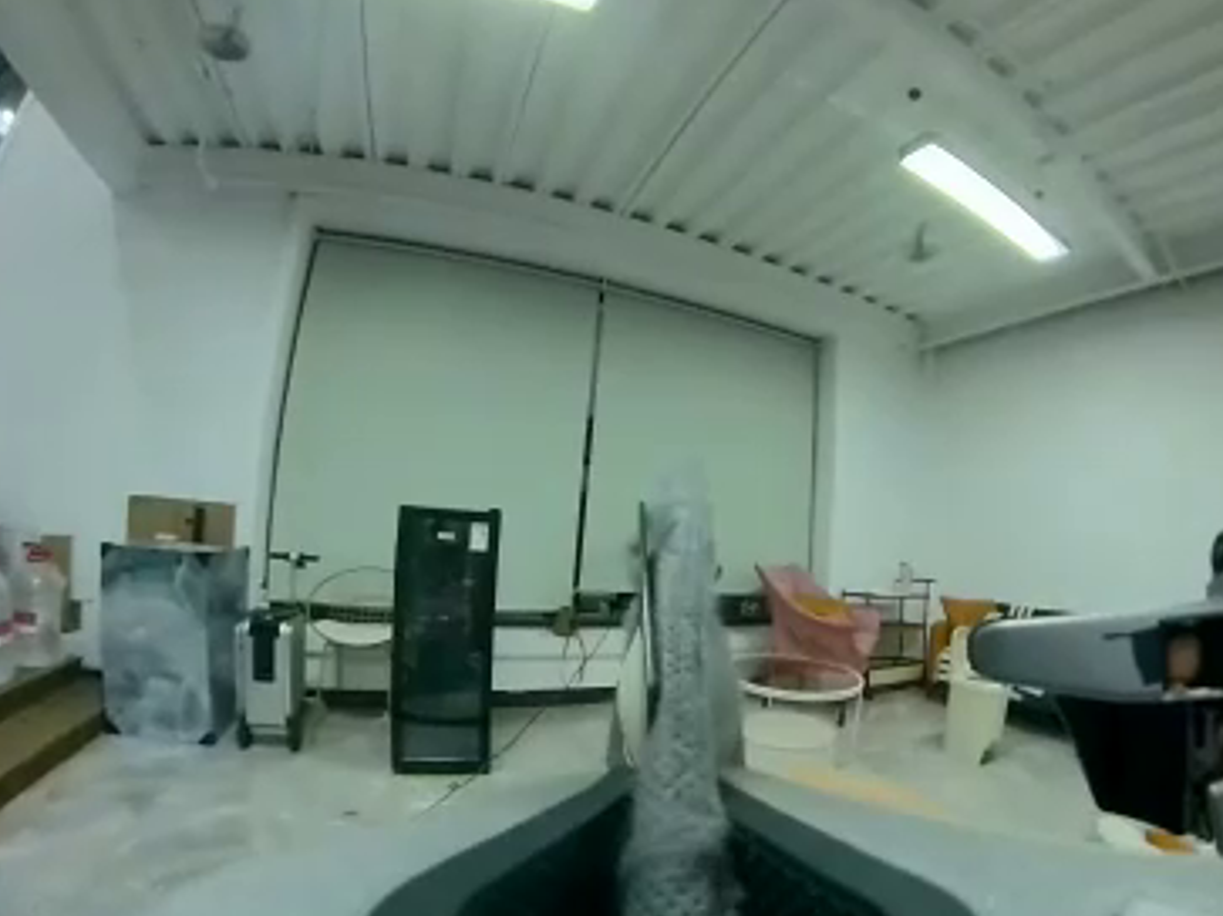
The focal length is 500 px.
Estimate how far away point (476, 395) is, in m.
2.865
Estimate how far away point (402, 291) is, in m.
2.675
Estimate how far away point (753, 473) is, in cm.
360.4
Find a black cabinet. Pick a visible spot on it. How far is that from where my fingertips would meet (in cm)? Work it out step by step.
Where the fingertips would meet: at (688, 748), depth ~ 11.0 cm
Black cabinet: at (449, 644), depth ~ 186.2 cm
Forward = object depth - fingertip depth = 186.2 - 11.0 = 175.2 cm
Right of the fingertips ~ -80.1 cm
Down from the fingertips ~ 45.2 cm
Distance = sqrt(forward**2 + right**2 + down**2) = sqrt(175.2**2 + (-80.1)**2 + 45.2**2) = 197.9 cm
